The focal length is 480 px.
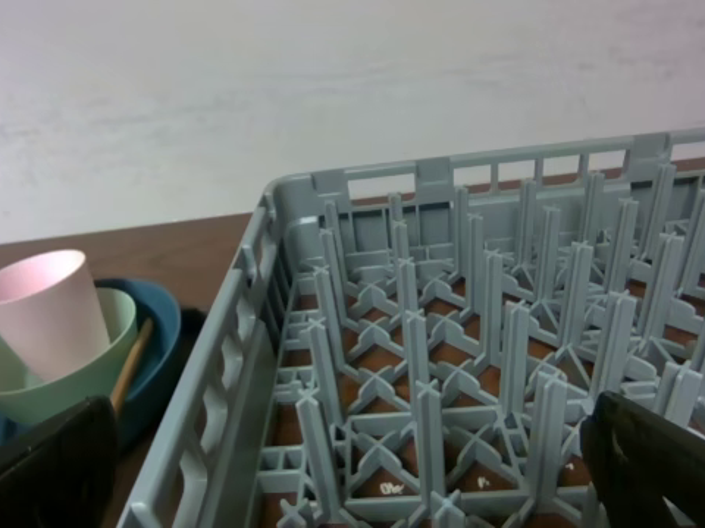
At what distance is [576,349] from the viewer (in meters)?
0.323

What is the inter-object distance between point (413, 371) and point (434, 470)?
5.5 cm

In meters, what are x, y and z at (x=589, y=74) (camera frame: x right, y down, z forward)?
(0.264, -0.212, 0.532)

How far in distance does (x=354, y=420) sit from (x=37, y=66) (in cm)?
53.4

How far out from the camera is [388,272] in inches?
17.13

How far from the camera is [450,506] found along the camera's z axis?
0.233 m

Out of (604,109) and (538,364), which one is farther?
(604,109)

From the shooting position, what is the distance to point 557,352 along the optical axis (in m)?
0.322

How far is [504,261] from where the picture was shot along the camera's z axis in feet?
1.399

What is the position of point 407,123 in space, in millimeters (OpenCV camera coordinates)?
(64, -164, 558)

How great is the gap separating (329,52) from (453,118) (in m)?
0.159

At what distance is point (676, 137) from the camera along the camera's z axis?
405 mm

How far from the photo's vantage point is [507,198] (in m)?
0.418

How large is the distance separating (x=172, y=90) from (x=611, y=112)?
0.507 m

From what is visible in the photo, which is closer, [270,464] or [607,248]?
[270,464]

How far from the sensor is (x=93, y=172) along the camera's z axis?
1.925ft

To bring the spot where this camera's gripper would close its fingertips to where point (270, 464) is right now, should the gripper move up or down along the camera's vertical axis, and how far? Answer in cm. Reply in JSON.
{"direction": "down", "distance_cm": 8.3}

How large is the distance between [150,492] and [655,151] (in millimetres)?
448

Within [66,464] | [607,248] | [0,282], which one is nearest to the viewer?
[66,464]

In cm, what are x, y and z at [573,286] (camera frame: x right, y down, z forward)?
(14.6, 1.5, 31.7)

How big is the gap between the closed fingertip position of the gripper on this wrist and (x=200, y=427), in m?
0.167

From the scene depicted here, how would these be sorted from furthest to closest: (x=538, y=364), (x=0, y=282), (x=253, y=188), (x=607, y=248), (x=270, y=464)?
(x=253, y=188)
(x=607, y=248)
(x=0, y=282)
(x=538, y=364)
(x=270, y=464)

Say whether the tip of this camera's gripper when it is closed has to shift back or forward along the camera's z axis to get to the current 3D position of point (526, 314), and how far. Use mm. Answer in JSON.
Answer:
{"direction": "forward", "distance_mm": 154}

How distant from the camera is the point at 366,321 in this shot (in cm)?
38.0

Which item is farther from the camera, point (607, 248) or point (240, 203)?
point (240, 203)

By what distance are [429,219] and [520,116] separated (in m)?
0.214

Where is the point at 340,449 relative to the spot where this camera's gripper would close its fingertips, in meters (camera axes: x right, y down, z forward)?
(-0.005, 0.074, 0.182)
